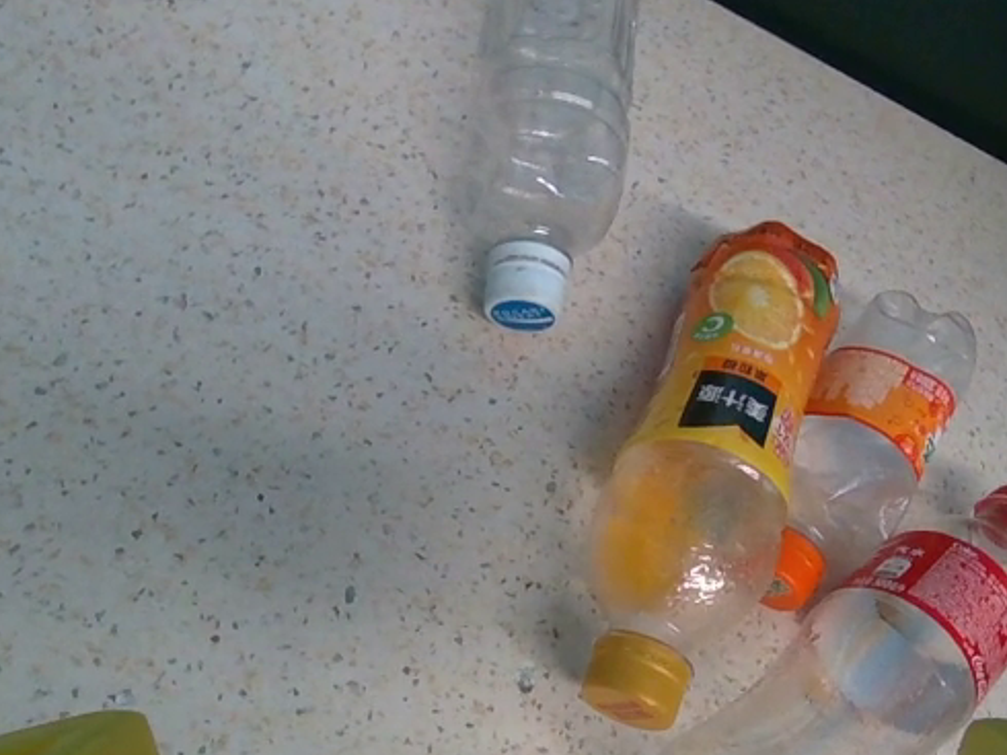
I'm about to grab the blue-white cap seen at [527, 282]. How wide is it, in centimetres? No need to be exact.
3 cm.
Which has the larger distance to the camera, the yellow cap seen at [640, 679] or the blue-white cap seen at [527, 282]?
The blue-white cap.
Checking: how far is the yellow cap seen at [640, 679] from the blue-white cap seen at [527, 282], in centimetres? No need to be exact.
14 cm.
